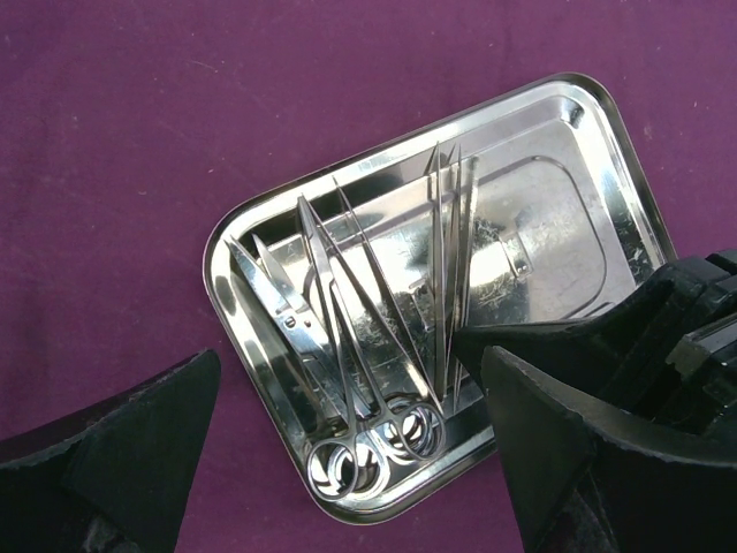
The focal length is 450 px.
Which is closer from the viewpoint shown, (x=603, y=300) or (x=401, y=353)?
(x=401, y=353)

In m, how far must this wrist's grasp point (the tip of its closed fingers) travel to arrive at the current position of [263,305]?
0.08

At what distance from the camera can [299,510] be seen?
212mm

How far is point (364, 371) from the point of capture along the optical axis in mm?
221

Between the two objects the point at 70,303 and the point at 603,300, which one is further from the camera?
the point at 603,300

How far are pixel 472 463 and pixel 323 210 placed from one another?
0.15m

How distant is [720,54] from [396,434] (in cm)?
32.3

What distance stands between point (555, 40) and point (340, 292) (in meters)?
0.20

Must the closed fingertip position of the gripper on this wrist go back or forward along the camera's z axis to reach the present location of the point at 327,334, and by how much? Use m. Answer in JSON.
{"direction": "forward", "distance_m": 0.070}

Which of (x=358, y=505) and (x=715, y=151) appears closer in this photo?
(x=358, y=505)

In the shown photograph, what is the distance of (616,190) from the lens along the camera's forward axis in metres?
0.27

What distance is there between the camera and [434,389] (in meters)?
0.23

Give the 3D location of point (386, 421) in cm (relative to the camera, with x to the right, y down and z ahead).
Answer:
(0.5, 7.0, 22.2)

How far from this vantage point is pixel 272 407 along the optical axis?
0.21 m

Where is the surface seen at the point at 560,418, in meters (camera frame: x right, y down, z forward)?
(0.037, 0.028, 0.090)

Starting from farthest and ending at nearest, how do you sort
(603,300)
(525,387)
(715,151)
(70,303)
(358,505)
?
(715,151), (603,300), (358,505), (70,303), (525,387)

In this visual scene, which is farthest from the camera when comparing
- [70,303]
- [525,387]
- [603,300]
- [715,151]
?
[715,151]

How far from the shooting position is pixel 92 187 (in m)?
0.20

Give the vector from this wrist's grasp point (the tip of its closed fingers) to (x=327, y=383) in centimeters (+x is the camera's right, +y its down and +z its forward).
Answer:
(-1.5, 2.5, 6.8)

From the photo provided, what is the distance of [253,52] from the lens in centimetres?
21.6

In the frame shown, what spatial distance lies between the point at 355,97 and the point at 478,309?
0.13 meters

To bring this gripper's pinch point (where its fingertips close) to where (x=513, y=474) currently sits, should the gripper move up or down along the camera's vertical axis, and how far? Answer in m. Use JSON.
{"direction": "down", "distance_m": 0.027}

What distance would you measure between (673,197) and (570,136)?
0.272 ft

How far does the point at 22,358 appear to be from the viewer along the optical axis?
7.31 inches

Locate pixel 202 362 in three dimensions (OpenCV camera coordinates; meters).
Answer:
(-0.052, 0.024, 0.133)

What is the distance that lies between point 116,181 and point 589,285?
251mm

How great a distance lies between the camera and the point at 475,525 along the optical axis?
0.770 feet
